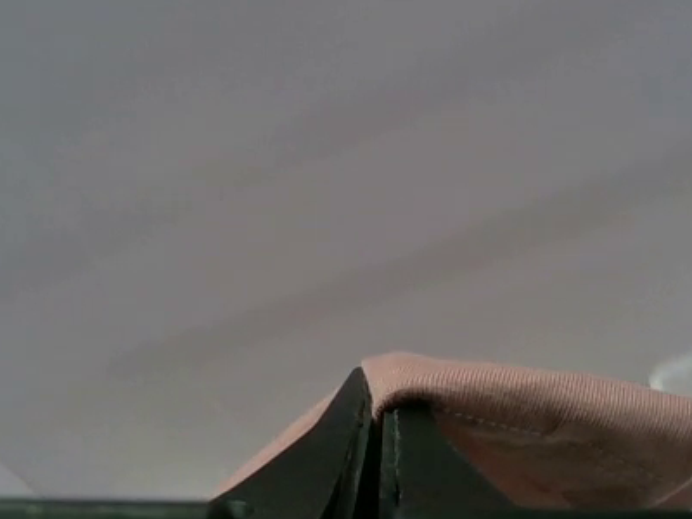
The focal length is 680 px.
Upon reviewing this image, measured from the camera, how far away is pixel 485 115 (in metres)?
0.688

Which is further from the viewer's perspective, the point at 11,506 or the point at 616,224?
the point at 616,224

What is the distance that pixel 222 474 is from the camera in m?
1.023

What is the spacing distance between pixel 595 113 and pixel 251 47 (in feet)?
1.142

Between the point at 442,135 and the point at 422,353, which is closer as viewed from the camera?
the point at 442,135

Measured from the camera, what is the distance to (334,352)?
87.0cm

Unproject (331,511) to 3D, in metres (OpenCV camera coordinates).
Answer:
(-0.002, 0.027, 0.072)

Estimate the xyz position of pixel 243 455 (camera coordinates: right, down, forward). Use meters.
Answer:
(-0.149, 0.288, 0.994)

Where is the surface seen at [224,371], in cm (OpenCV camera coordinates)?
(-16.0, 14.9, 91.4)

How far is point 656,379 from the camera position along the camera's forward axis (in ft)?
2.597

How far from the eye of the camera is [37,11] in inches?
27.81

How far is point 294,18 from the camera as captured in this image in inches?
26.47

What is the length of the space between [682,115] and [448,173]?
0.242 metres

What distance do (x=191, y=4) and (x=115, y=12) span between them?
0.077m

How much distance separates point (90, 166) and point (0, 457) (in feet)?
1.810

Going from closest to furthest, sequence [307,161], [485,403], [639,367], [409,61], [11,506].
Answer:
[11,506], [485,403], [409,61], [307,161], [639,367]

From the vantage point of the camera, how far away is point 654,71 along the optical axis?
2.099ft

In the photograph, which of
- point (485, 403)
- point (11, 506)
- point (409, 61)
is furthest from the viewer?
point (409, 61)

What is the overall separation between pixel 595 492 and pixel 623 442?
2.0 cm

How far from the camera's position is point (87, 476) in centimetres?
106.6

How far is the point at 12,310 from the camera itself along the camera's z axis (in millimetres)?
910

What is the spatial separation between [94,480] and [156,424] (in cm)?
18.1

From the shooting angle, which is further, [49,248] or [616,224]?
[49,248]
